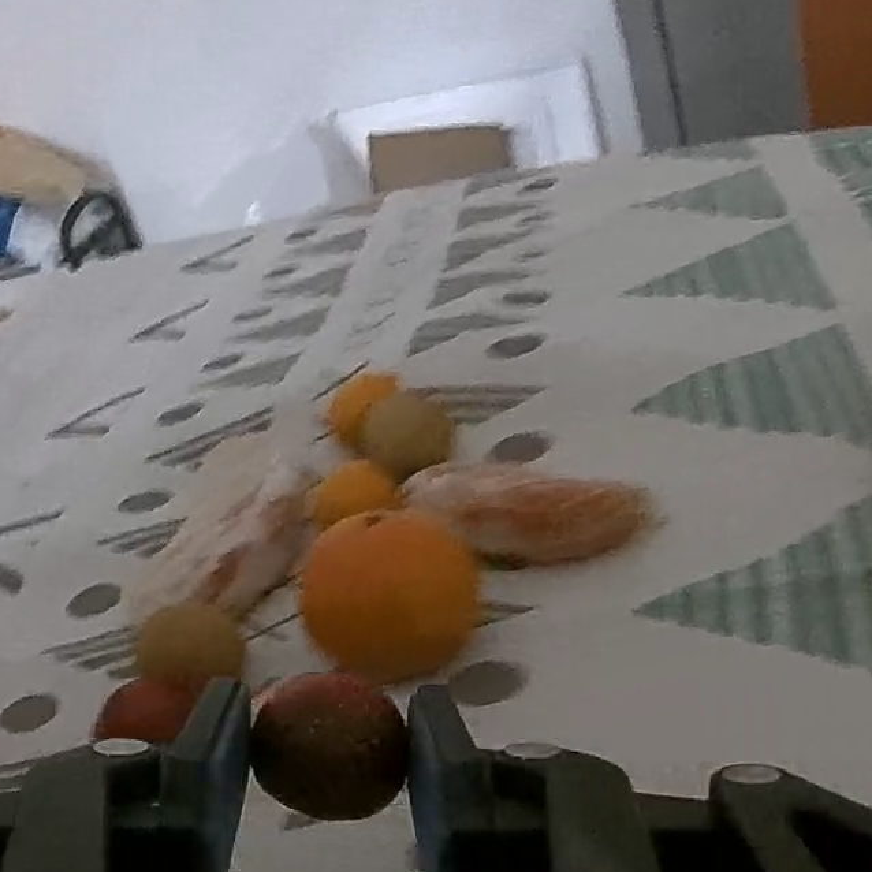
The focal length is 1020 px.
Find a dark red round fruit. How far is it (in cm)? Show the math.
Pixel: (332, 751)
Edge pixels: (330, 673), (330, 820)
Size in the image = 820 - 673 = 147 px
Physical size: about 1.8 cm
Depth = focal length * physical size / size in the image = 1020 * 1.8 / 147 = 12.5 cm
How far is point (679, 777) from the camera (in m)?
0.19
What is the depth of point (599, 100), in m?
1.61
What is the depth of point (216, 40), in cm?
173.3
